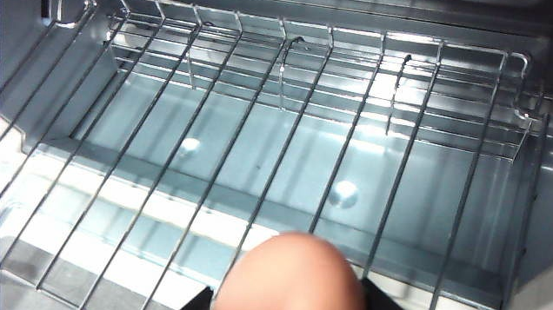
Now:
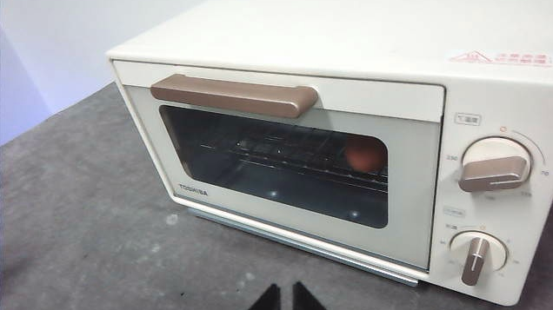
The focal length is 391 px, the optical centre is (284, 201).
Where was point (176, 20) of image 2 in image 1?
out of view
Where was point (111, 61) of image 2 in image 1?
out of view
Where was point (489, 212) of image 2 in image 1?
out of view
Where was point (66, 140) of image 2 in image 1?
out of view
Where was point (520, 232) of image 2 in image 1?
out of view
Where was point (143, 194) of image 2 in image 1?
out of view
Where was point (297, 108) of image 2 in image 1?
out of view
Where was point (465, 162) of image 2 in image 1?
out of view
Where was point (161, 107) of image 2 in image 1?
out of view
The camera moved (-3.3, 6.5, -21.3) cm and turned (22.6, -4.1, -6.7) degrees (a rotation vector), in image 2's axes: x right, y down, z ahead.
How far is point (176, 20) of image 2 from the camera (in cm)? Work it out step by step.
In image 1: out of view, so can't triangulate
Depth ≈ 39.1 cm
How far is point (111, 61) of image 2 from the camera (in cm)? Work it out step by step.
In image 1: out of view, so can't triangulate
Depth ≈ 35.2 cm
